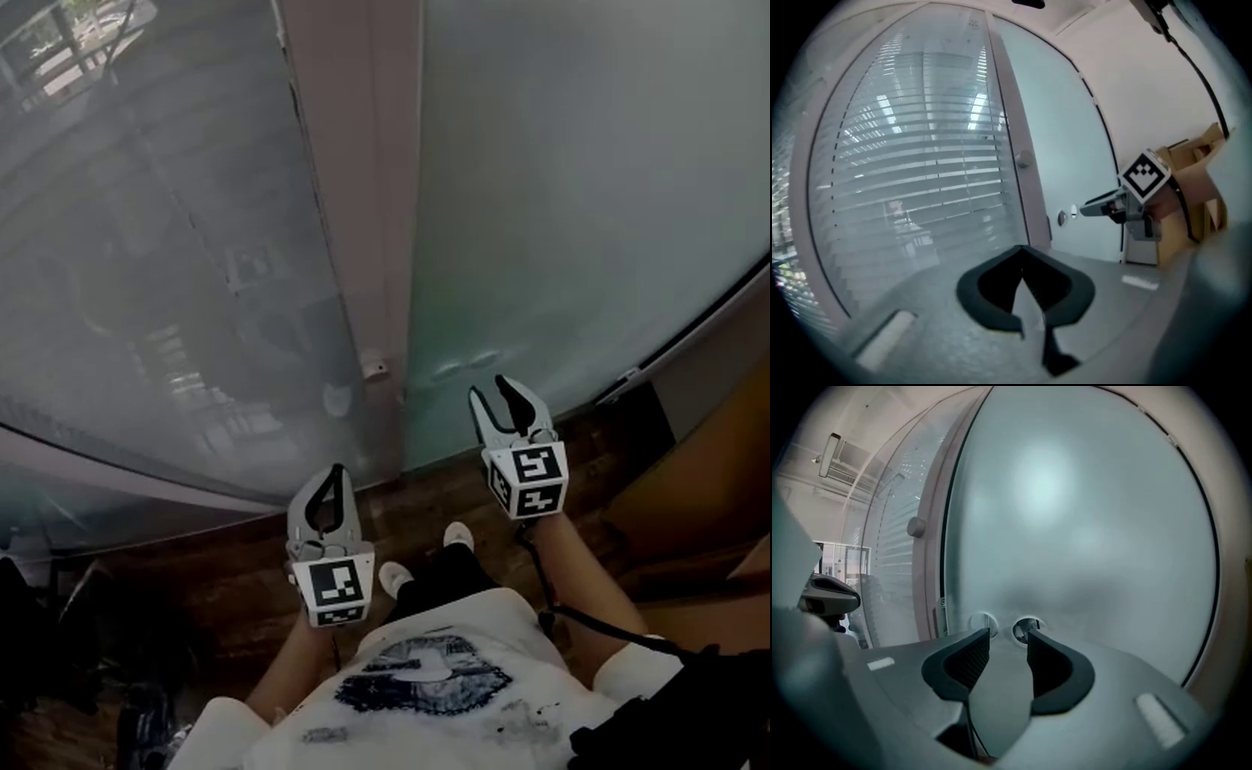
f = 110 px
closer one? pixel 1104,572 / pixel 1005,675 Pixel 1104,572.
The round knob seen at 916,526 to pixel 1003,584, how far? My estimate is 16.3 cm.
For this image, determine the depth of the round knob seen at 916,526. Approximately 13.9 cm.
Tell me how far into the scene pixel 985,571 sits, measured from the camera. Close to 15.0 cm.
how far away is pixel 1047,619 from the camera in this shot Its depth is about 14.1 cm.
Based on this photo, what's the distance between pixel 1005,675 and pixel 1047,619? ~11.5 cm
